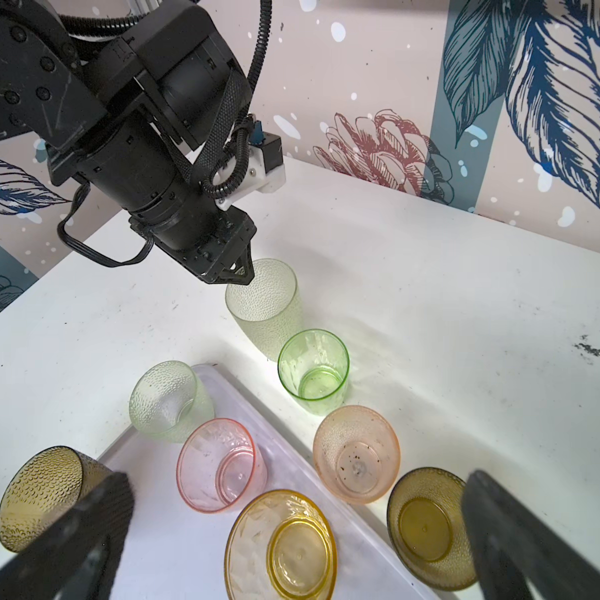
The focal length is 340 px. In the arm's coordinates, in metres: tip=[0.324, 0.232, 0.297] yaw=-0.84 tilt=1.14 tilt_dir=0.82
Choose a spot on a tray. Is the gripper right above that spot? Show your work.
Tray: pixel (174, 553)
Where the gripper would land: (350, 548)
Error right in the picture ~ -0.176 m
Error up in the picture ~ -0.001 m
Picture right, in the arm's axes = (cos(yaw), sin(yaw)) = (cos(-0.84), sin(-0.84)) = (0.667, -0.745)
Picture up, in the arm's axes = (-sin(yaw), cos(yaw)) = (0.745, 0.667)
Move = error right * picture right + error up * picture up = -0.176 * (0.667, -0.745) + (-0.001) * (0.745, 0.667) = (-0.118, 0.130) m
New position = tip + move = (0.324, 0.232) + (-0.118, 0.130) = (0.206, 0.362) m
Length of the move = sqrt((-0.118)**2 + 0.130**2) = 0.176 m
Lined up (within 0.02 m)? 0.176 >= 0.02, so no
